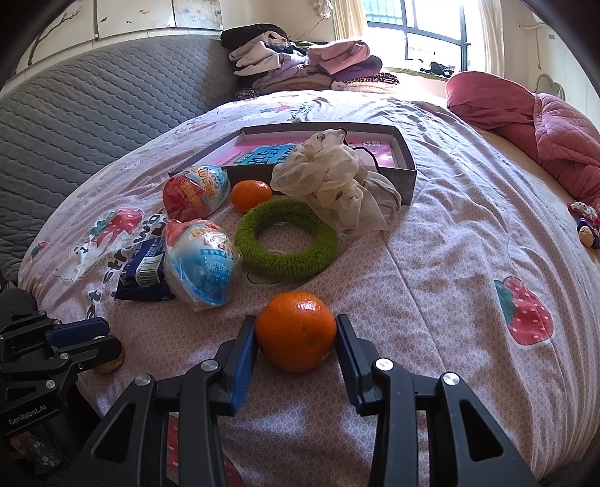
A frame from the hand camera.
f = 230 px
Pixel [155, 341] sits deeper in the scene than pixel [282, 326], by 2.7 cm.
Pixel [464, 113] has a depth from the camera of 53.6 cm.
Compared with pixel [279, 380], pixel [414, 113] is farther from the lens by 38.3 cm.
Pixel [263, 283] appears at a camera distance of 15.7 cm.
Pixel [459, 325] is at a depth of 11.5 cm.
